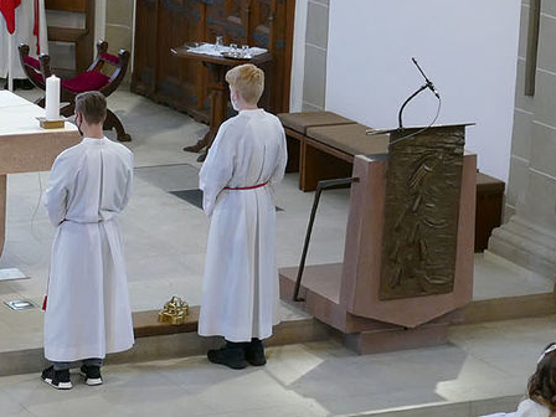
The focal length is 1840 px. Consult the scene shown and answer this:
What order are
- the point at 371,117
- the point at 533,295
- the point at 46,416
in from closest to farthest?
the point at 46,416 < the point at 533,295 < the point at 371,117

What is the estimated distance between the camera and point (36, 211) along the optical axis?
12.0 m

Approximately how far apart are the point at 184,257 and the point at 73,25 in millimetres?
5164

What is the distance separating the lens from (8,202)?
12.4 m

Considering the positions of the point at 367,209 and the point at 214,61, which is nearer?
the point at 367,209

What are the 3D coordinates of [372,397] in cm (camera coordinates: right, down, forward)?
(49, 97, 947)

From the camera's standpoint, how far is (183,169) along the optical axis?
518 inches

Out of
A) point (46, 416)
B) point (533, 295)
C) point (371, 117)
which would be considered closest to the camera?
point (46, 416)

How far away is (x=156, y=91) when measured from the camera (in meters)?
15.1

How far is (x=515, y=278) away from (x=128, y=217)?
2554 millimetres

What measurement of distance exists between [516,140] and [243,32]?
337cm

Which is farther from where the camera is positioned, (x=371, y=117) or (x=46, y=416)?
(x=371, y=117)

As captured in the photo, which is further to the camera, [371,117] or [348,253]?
[371,117]

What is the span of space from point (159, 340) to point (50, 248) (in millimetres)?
1705

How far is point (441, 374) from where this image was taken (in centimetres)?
985

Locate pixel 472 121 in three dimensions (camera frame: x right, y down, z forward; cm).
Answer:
(123, -55, 1175)

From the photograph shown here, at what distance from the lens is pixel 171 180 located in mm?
12841

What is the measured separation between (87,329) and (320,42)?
4.66 meters

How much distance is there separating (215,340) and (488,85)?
2.73 meters

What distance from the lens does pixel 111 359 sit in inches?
380

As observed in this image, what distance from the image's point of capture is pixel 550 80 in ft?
35.3

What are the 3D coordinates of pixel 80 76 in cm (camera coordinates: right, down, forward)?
(-149, -100, 1379)

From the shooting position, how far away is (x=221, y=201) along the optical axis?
373 inches
